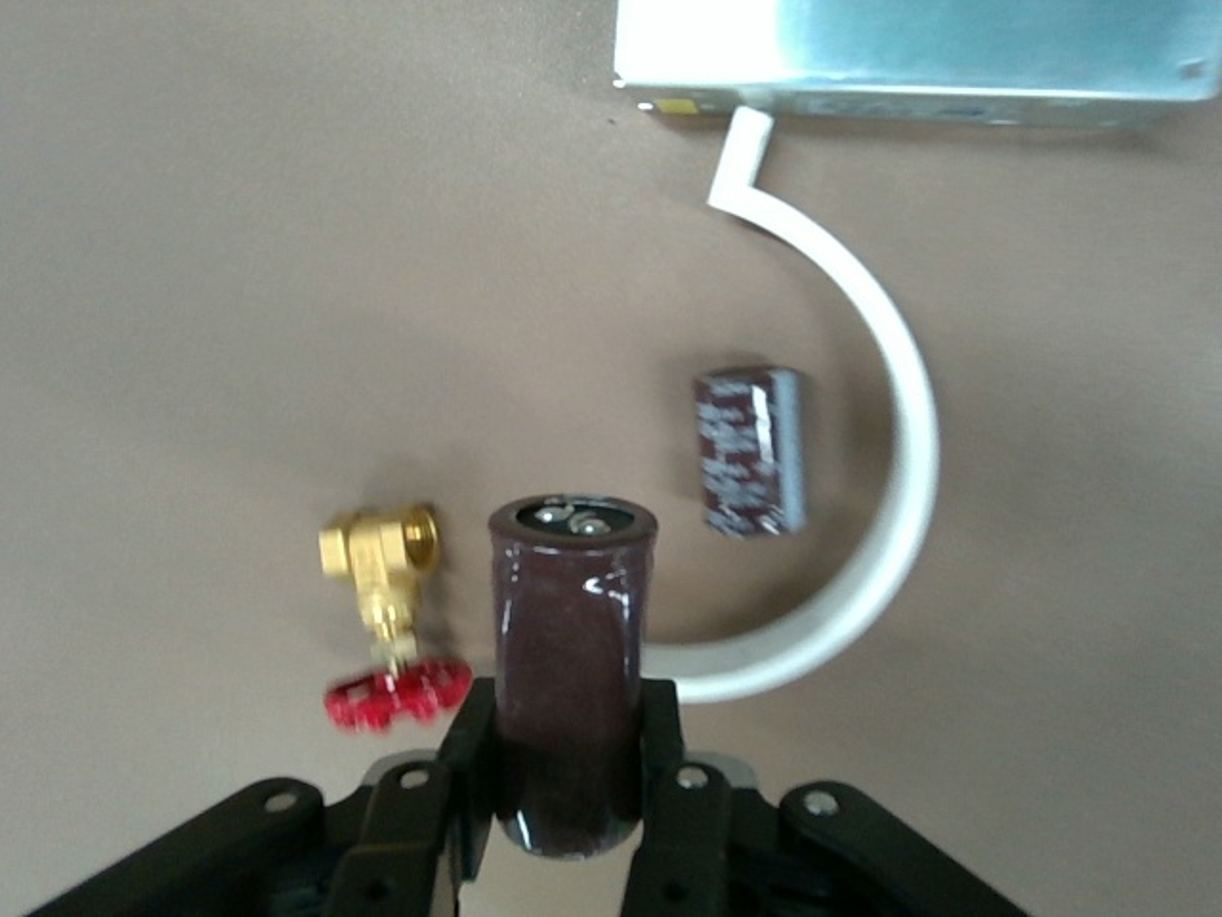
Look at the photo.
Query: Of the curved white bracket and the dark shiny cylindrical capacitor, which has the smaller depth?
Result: the dark shiny cylindrical capacitor
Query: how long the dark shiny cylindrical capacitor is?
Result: 66 mm
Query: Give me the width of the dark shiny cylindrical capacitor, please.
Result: 26 mm
